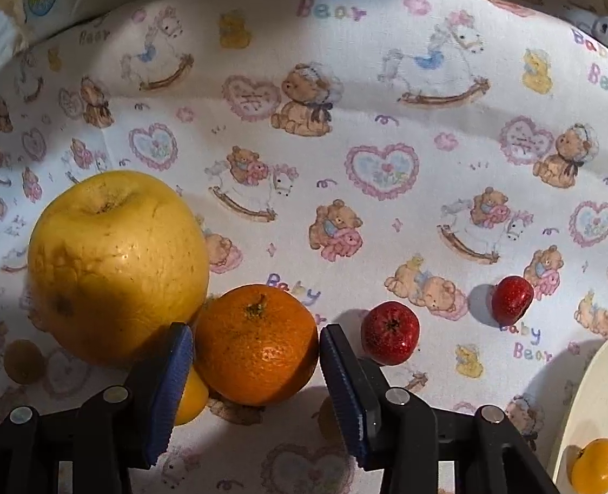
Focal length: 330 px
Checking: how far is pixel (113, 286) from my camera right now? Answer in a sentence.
Pixel (113, 286) sits 0.101 meters from the camera.

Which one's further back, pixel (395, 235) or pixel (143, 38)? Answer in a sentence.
As for pixel (395, 235) and pixel (143, 38), the farther away is pixel (395, 235).

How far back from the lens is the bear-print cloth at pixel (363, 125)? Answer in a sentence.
The estimated depth of the bear-print cloth at pixel (363, 125) from the camera is 0.142 meters.

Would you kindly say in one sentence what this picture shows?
The picture shows a gripper with two dark fingers positioned around an orange citrus fruit, with other fruits nearby on a cloth patterned with teddy bears.

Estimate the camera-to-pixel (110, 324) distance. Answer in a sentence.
From the lens, pixel (110, 324) is about 0.103 meters away.

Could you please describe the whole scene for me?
Several fruits rest on a white cloth printed with teddy bears, rocking horses and hearts, including a large yellow apple-like fruit, an orange citrus fruit and two small red fruits, with a few small round items partly hidden nearby. Two dark gripper fingers reach in from the bottom, on either side of the orange citrus fruit. At the lower right, part of a pale dish holding an orange-yellow item is visible.

